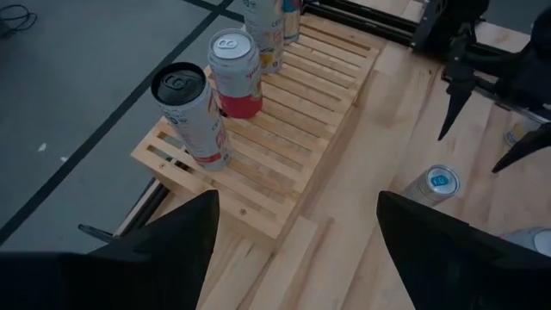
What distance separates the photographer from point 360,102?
656 millimetres

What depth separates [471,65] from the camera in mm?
691

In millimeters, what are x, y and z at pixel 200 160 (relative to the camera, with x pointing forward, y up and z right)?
(372, -4, -103)

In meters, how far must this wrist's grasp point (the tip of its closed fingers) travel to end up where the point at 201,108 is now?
0.204

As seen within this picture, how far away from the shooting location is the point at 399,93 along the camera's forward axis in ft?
2.183

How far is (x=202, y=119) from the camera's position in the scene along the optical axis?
293 mm

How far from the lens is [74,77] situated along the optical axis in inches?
71.84

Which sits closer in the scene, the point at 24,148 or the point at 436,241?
the point at 436,241

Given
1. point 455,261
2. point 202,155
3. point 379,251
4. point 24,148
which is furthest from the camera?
point 24,148

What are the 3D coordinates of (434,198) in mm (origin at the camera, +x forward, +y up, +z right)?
(429, -63, 243)

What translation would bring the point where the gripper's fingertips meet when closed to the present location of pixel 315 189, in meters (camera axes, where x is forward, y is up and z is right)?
(0.453, -0.045, 0.067)

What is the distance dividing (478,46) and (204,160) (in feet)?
2.452

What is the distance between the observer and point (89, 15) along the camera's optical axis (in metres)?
2.112

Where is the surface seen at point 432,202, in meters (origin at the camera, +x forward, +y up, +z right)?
(0.444, -0.072, 0.249)

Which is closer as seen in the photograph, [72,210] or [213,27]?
[72,210]

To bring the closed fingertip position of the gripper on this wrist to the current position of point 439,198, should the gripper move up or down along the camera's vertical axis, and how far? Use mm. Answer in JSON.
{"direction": "down", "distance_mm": 43}

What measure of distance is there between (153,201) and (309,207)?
0.306m

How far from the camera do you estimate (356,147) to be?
0.603 meters

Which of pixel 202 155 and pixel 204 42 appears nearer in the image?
pixel 202 155

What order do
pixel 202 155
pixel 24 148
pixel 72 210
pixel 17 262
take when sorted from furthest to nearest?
pixel 24 148
pixel 72 210
pixel 202 155
pixel 17 262

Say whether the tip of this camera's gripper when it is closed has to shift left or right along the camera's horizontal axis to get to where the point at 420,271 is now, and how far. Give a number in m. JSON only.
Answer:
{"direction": "right", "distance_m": 0.032}

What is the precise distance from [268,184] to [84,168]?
1.538 metres

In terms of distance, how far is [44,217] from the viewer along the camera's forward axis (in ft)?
4.589

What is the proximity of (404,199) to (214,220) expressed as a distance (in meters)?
0.068

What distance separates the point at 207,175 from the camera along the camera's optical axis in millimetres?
398

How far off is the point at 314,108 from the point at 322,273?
0.288 metres

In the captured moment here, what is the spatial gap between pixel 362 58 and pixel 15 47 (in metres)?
2.545
